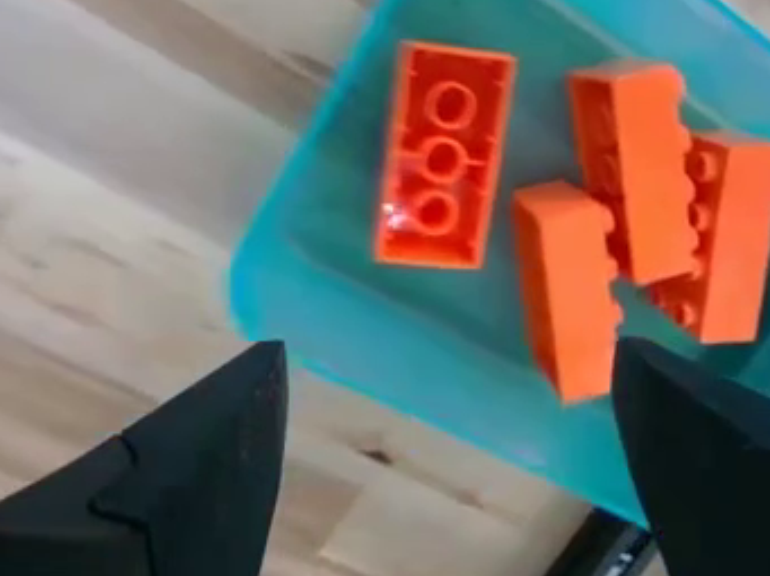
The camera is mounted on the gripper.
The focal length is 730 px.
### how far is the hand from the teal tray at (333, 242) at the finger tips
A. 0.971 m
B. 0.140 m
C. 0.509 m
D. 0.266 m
B

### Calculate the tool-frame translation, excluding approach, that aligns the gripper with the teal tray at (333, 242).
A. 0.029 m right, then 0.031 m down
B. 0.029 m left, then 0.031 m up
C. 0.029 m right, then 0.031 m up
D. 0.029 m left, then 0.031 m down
D

